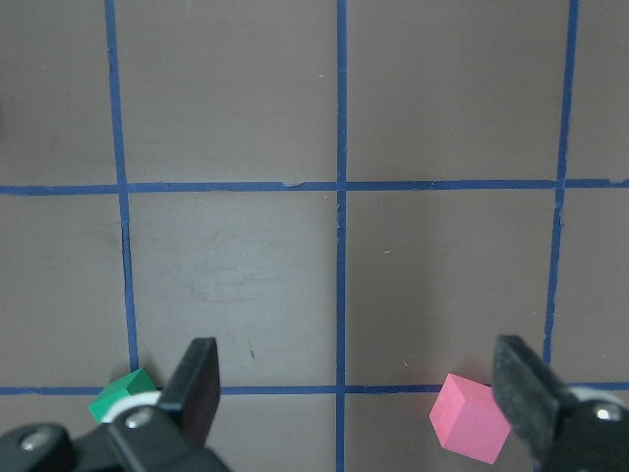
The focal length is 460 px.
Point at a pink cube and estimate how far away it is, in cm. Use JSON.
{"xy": [471, 418], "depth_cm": 47.1}
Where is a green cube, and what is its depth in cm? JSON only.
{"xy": [123, 394], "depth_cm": 48.2}
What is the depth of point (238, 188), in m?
0.50
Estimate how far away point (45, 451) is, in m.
0.09
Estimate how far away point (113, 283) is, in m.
0.51
